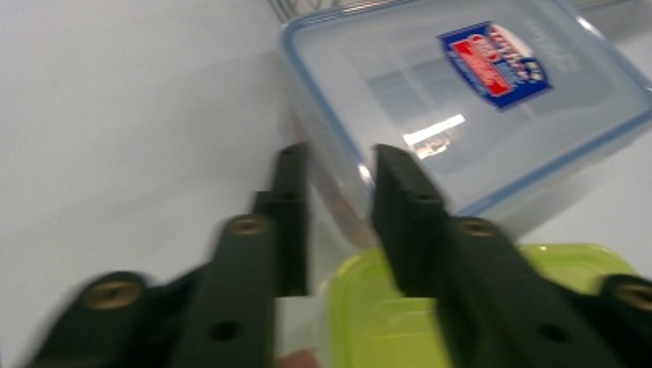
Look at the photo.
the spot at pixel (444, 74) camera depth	18 centimeters
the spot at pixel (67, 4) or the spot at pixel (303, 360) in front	the spot at pixel (303, 360)
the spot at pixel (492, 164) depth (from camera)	16 centimeters
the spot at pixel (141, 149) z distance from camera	20 centimeters
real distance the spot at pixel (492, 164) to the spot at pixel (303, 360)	13 centimeters
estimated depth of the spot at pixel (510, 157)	17 centimeters
